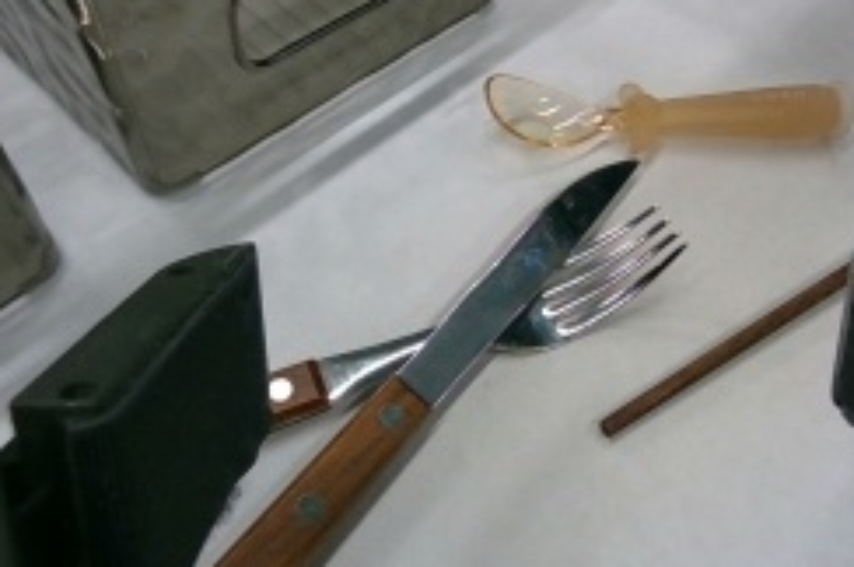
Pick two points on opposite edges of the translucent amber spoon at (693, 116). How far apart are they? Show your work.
Real size ≈ 12.4 cm
Opposite edges: (491, 110), (847, 122)
Size in the image = √((847 - 491)² + (122 - 110)²) = 356 px
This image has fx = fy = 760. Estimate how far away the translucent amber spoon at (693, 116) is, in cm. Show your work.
Depth = focal length · real size / size in the image = 760 · 12.4 / 356 = 26.5 cm
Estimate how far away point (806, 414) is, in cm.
20.6
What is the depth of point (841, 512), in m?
0.191
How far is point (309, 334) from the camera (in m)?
0.203
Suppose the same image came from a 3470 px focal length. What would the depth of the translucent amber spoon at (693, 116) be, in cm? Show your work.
Depth = focal length · real size / size in the image = 3470 · 12.4 / 356 = 120.9 cm
